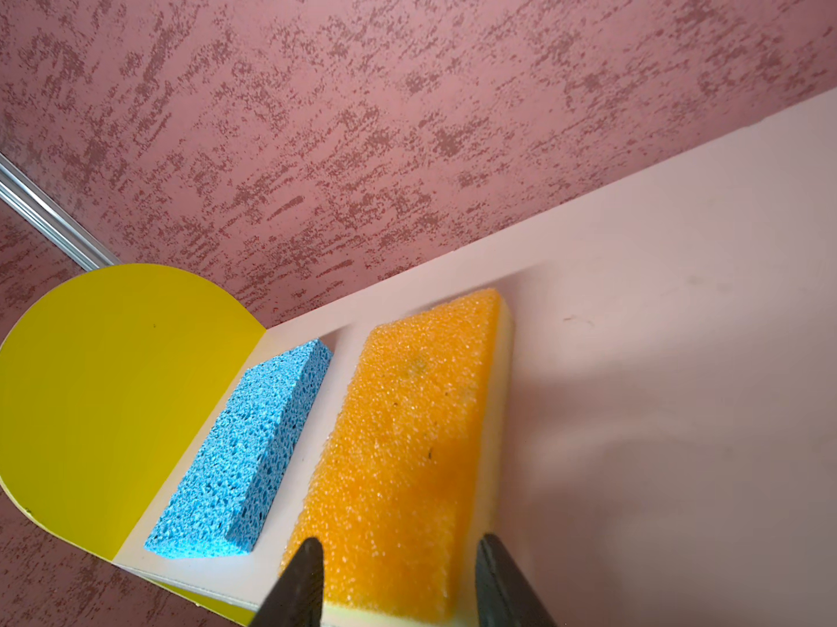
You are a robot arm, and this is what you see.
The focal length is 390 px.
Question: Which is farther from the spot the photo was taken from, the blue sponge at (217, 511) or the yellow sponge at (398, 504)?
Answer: The blue sponge

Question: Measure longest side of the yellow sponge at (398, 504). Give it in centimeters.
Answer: About 11.3 cm

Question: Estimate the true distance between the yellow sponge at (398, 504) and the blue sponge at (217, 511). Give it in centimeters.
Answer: About 11.1 cm

